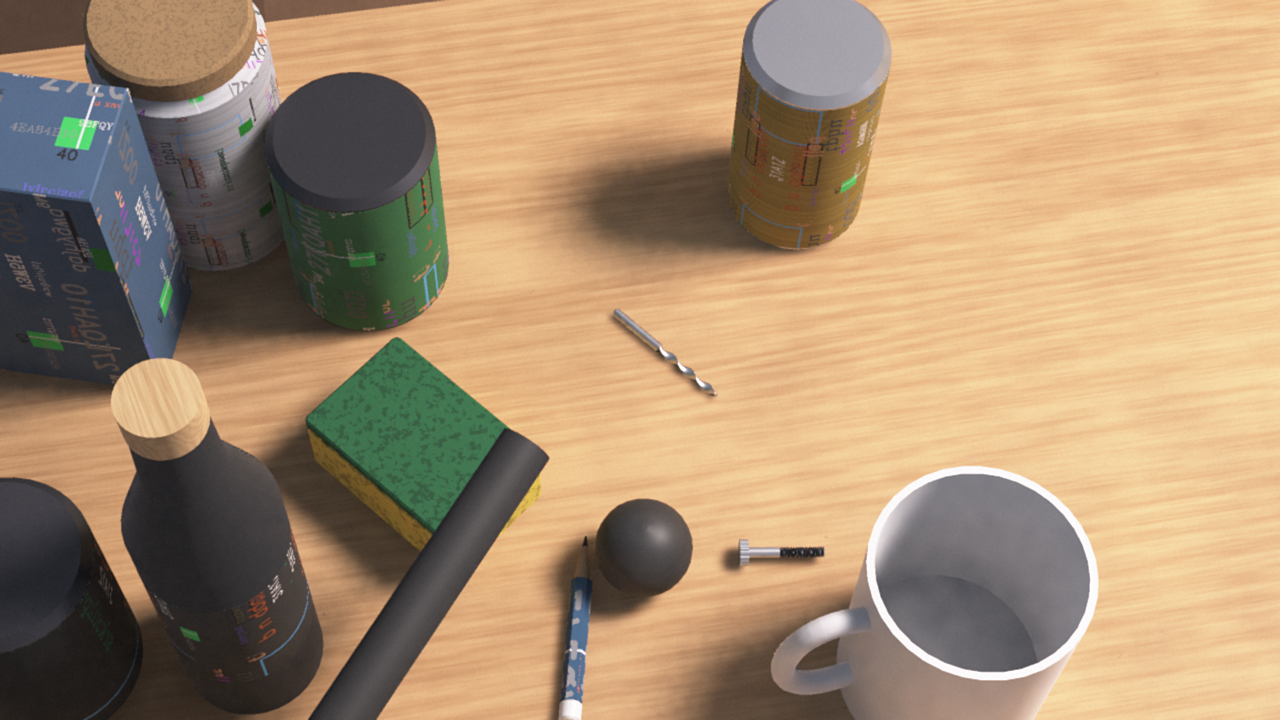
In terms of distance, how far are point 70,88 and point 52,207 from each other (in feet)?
0.174

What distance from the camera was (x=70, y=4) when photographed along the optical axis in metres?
2.089

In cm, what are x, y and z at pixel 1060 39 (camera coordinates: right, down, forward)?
(21.8, -16.6, 105.3)

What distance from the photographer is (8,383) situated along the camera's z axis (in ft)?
3.083

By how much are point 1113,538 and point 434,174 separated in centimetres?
34.5

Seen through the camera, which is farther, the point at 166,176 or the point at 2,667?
the point at 166,176

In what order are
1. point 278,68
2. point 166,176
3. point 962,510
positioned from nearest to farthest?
point 962,510 → point 166,176 → point 278,68

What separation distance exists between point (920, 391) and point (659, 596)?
161 millimetres

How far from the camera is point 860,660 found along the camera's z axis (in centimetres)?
82.9

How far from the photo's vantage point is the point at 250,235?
949mm

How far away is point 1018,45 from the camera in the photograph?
105.0cm

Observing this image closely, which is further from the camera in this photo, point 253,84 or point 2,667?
point 253,84

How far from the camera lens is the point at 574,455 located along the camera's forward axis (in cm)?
92.9

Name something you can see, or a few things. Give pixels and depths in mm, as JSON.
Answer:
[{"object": "mug", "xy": [959, 602], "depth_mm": 894}, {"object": "sponge", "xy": [405, 440], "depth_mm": 885}]

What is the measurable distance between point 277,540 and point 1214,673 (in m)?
0.412

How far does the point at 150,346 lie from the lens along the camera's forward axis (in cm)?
90.9

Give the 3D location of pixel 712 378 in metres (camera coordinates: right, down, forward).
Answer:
(0.034, 0.009, 0.950)

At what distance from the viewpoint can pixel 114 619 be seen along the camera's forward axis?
2.692ft
